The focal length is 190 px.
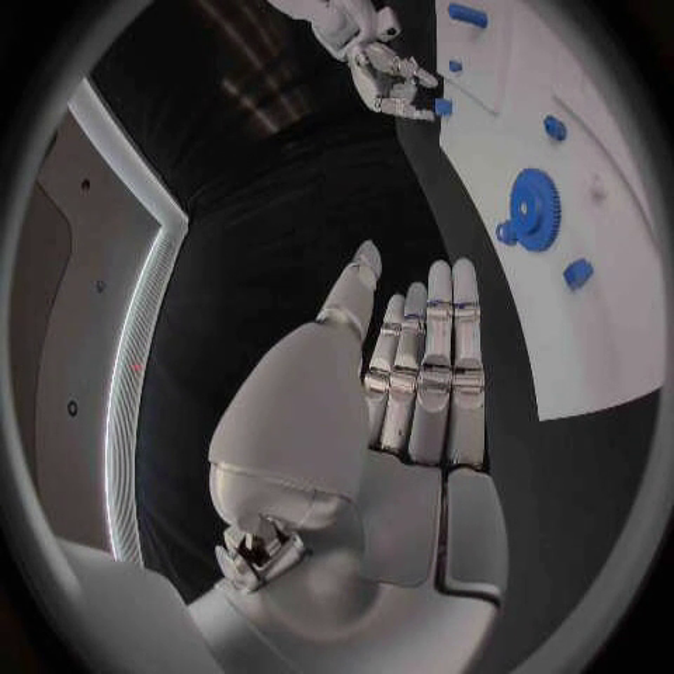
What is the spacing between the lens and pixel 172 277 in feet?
3.353

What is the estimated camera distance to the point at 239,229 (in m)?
1.040

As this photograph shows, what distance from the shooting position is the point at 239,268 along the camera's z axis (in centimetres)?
91.2

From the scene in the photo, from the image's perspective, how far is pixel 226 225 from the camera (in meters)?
1.093

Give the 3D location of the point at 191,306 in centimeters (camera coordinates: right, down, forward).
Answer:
(-84.6, -14.6, 88.0)

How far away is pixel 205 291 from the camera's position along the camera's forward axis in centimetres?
90.0

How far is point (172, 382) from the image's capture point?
0.733 m

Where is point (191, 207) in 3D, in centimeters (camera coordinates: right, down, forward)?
(-130.9, -92.3, 121.0)

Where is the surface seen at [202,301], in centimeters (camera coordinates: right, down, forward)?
(-75.8, -16.6, 87.8)

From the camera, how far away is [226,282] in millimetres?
891

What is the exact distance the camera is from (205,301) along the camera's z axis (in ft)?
2.872

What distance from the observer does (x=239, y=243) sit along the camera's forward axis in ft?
3.242
